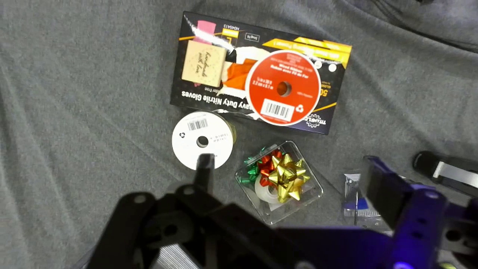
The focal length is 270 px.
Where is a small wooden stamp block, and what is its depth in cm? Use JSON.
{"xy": [203, 61], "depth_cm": 36.5}
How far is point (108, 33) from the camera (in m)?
0.440
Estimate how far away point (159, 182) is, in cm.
48.8
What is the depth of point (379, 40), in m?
0.442
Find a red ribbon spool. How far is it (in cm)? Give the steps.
Position in the image: (265, 89)
Opposite edges: (264, 57), (304, 119)
Span in the image = sqrt((304 - 264)^2 + (119 - 57)^2) = 74 px
Physical span: about 9.9 cm
Depth = focal length * physical span / span in the image = 270 * 9.9 / 74 = 36.1 cm
